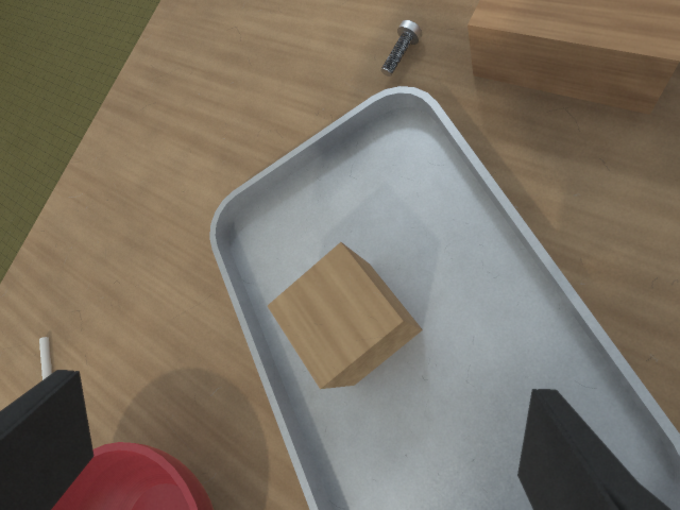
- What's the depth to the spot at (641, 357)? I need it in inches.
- 5.7 in
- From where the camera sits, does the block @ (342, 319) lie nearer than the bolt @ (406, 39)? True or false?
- true
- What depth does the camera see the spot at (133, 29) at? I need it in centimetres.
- 146.5 cm
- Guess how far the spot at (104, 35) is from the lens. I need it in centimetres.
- 151.3 cm
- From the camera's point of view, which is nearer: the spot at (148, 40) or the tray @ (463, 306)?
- the tray @ (463, 306)
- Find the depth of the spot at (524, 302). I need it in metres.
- 0.160 m
